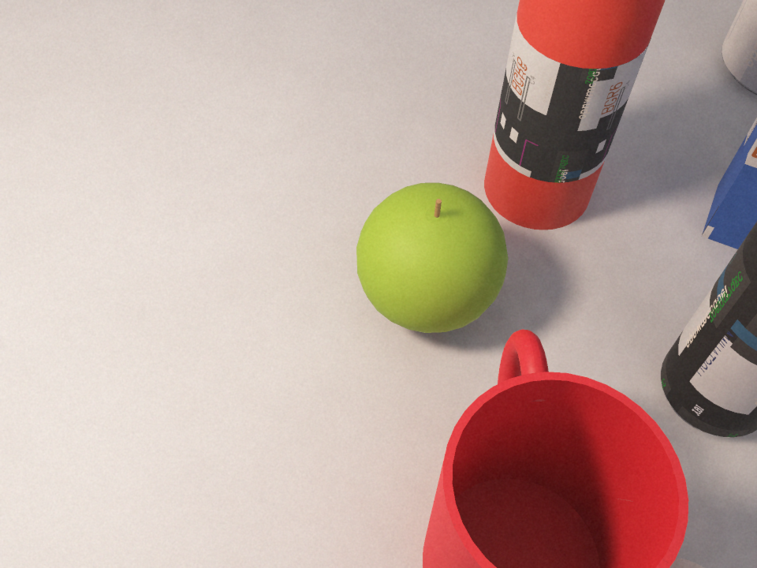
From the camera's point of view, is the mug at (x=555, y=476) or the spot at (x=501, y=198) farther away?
spot at (x=501, y=198)
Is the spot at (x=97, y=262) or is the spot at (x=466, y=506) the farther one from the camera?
spot at (x=97, y=262)
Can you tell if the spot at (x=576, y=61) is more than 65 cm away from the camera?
Nope.
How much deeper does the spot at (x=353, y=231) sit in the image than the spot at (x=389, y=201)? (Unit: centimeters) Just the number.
6.4
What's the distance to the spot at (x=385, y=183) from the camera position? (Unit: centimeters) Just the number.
45.6
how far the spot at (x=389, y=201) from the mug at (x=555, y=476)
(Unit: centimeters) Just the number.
14.3
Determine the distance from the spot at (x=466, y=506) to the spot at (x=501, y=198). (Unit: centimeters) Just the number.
16.8
